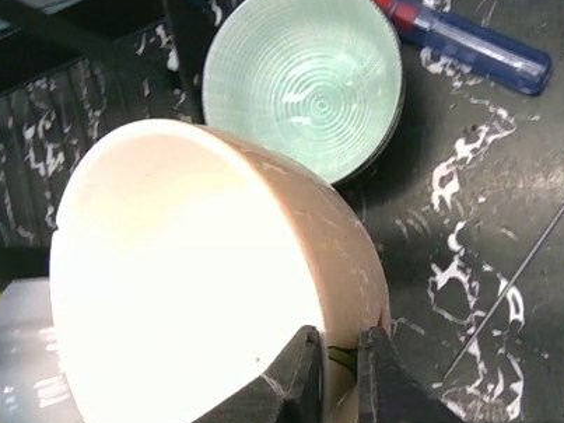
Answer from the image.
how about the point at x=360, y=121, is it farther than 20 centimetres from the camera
Yes

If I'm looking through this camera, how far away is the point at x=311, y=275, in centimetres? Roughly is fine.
About 14 centimetres

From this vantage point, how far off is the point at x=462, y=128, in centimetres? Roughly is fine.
About 34 centimetres

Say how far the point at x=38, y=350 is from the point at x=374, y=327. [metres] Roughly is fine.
About 0.21 metres

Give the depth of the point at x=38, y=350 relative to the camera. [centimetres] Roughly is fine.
About 30 centimetres

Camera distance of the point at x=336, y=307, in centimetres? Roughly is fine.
About 14 centimetres

